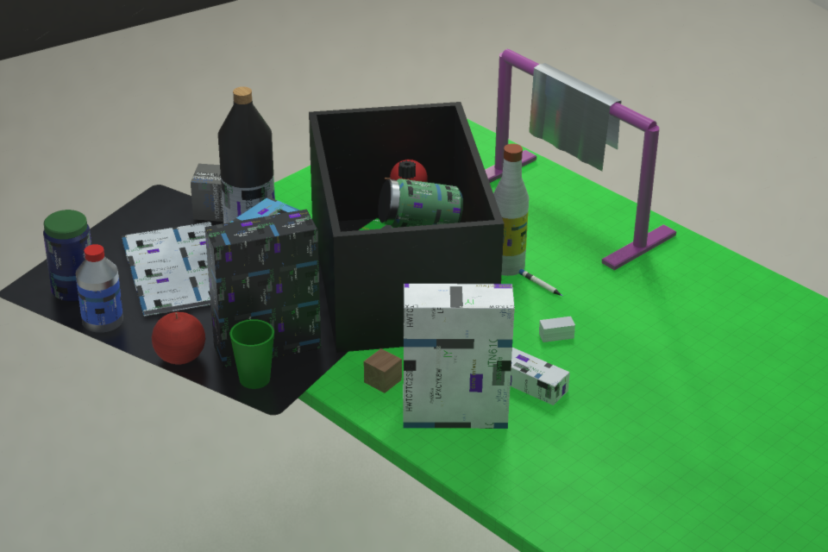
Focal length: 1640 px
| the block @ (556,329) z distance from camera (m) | 2.6 |
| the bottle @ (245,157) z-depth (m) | 2.6 |
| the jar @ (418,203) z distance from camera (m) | 2.6 |
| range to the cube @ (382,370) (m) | 2.5 |
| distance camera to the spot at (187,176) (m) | 4.7 |
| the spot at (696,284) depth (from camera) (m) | 2.7 |
